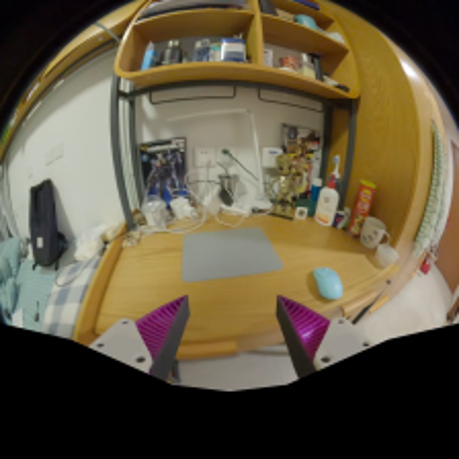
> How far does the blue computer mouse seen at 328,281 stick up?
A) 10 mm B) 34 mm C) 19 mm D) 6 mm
B
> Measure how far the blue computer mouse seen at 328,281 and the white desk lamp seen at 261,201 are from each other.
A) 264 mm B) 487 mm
B
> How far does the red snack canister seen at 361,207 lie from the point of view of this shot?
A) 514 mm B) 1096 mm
A
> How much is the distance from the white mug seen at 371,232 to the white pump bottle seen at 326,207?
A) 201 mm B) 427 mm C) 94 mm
A
